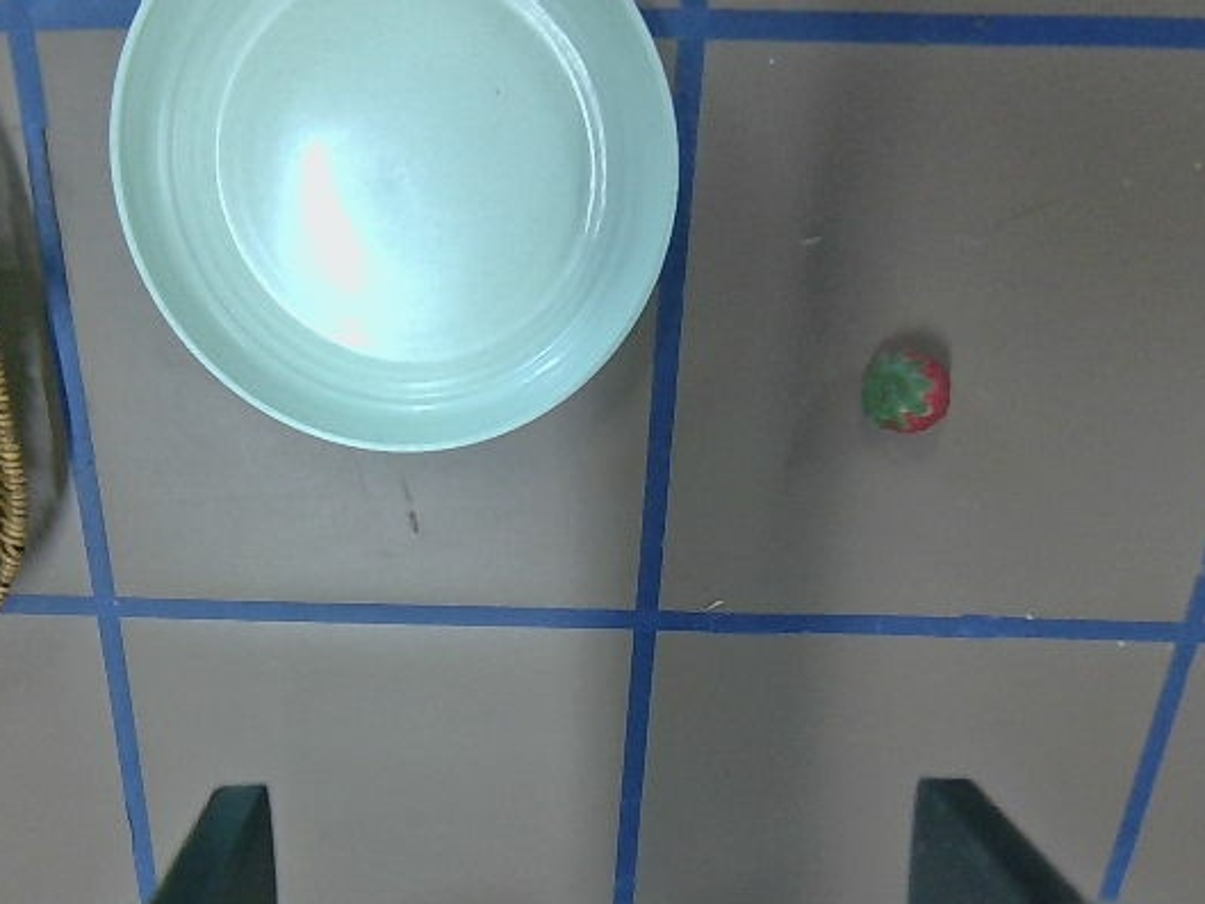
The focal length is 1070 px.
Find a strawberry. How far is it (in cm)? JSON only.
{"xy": [910, 385], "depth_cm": 39.4}
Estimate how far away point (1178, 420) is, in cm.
42.6
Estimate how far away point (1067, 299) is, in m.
0.407
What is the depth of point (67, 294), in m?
0.413
